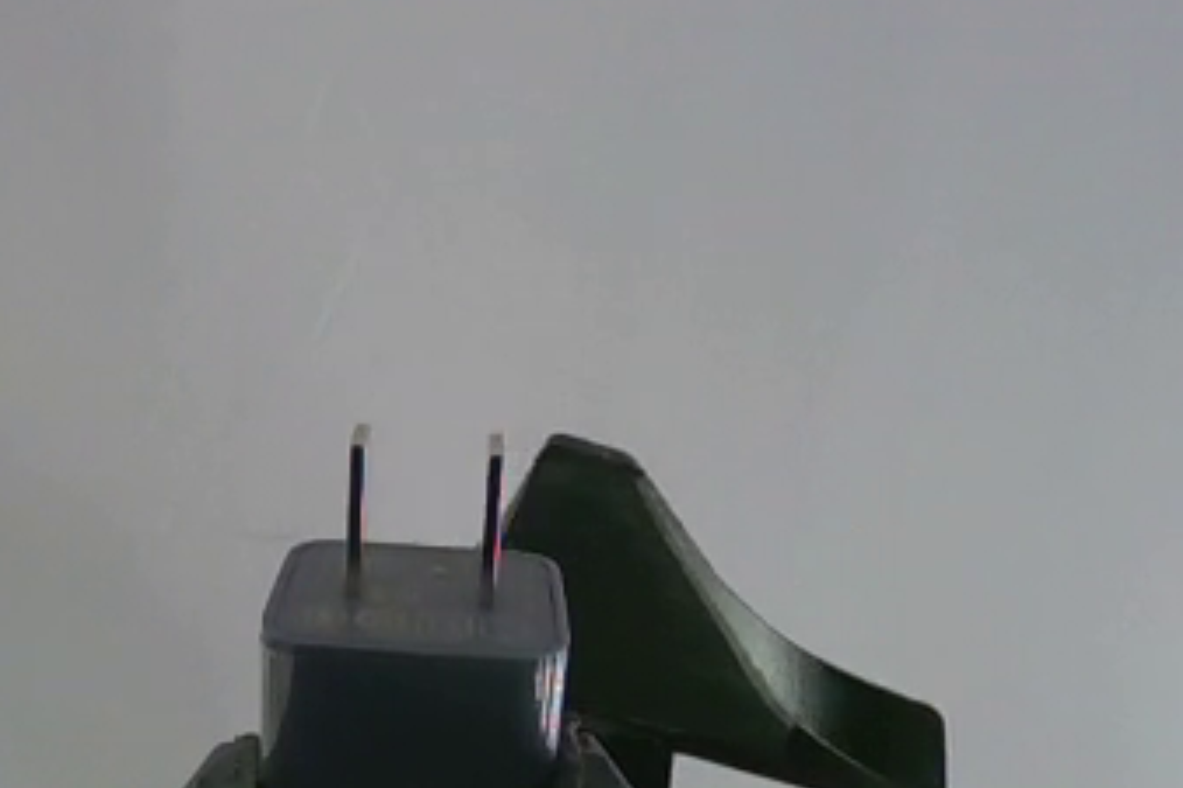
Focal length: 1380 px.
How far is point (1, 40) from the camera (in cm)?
65.4
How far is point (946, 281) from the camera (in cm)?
68.6
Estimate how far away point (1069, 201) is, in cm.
66.9
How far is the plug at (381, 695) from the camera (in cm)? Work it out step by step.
Real size ≈ 2.7 cm
Edges: (267, 689), (561, 705)
Apparent size = sqrt((561 - 267)^2 + (705 - 689)^2) = 294 px
Depth = focal length * real size / apparent size = 1380 * 2.7 / 294 = 12.7 cm
